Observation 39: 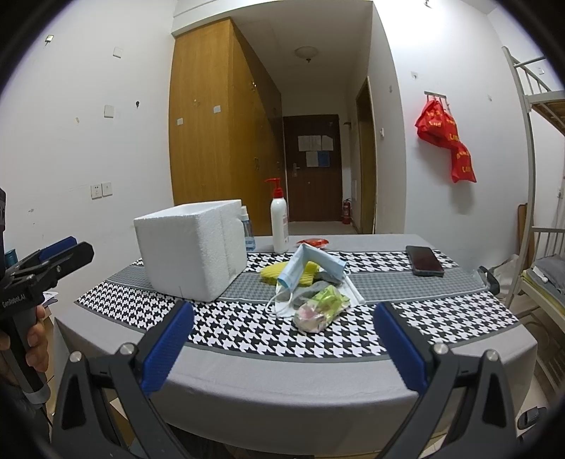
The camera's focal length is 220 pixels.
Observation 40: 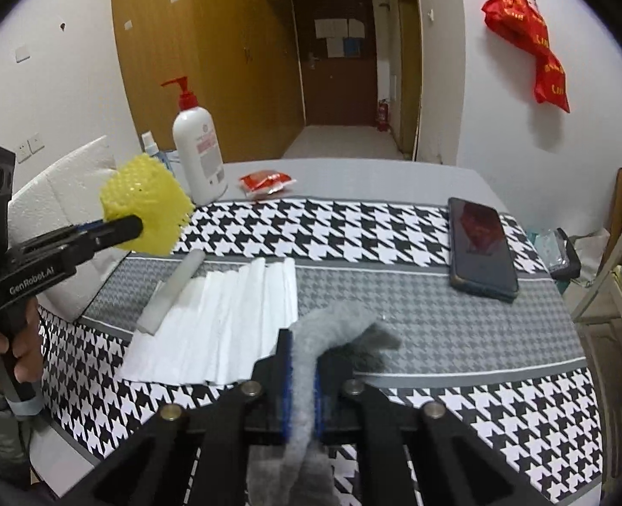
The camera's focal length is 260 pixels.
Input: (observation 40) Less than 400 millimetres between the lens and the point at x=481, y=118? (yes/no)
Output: no
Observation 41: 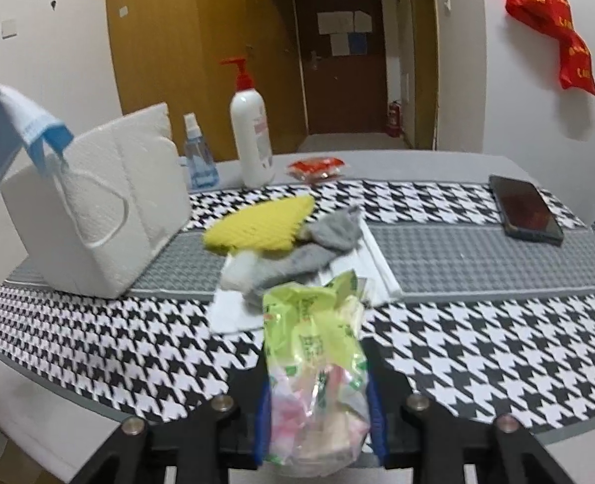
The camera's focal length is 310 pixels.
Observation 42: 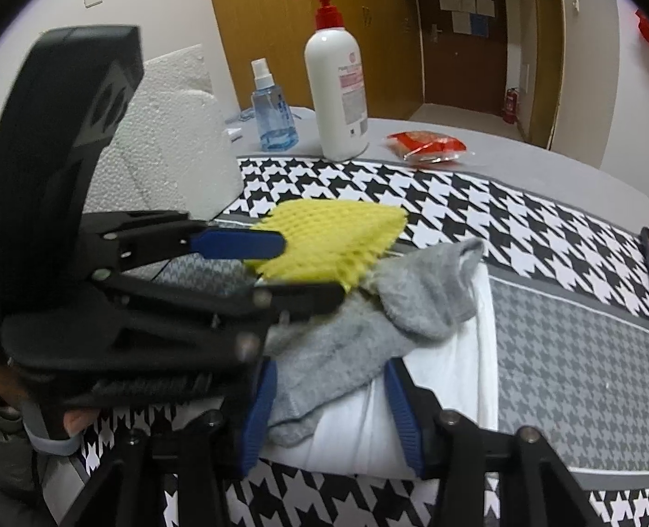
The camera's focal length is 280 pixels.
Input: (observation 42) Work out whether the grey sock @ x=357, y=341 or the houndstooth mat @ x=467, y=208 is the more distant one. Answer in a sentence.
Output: The houndstooth mat is more distant.
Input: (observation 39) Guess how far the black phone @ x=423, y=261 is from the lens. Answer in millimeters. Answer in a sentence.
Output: The depth is 433 millimetres.
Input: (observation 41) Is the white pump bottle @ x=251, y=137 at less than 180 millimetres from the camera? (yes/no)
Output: no
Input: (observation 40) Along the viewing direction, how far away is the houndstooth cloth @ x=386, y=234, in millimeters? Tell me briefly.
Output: Close to 287 millimetres.
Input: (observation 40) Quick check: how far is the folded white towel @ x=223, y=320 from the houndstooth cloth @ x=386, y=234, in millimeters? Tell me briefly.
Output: Straight line: 193 millimetres.
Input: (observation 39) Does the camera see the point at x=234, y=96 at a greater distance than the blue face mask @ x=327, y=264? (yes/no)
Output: yes
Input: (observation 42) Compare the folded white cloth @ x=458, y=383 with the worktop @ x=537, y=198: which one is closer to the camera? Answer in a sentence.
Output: The folded white cloth is closer.
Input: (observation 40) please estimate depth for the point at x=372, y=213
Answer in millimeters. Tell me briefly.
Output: About 321 millimetres from the camera.
